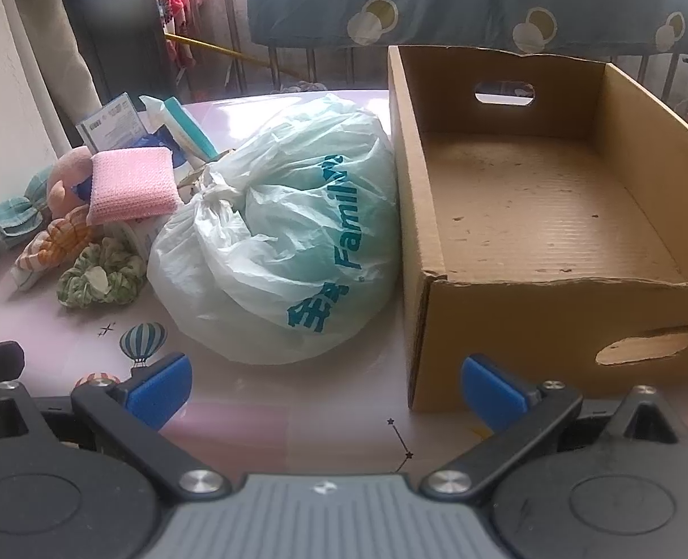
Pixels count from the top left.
Input: Distance of the surface at (306,481) from the lens? I need it in cm. Digits only.
Output: 5.8
Input: Measure the straight-line distance from the surface at (306,481) to the surface at (2,121). I need it in cm. Digits only.
Output: 59.1
Input: Which of the surface at (22,271) or the surface at (552,40) is the shorter distance from the camera?
Output: surface at (22,271)
Input: From where the camera is, is the surface at (2,121) the more distant one compared to the surface at (221,459)? Return a boolean.
Output: True
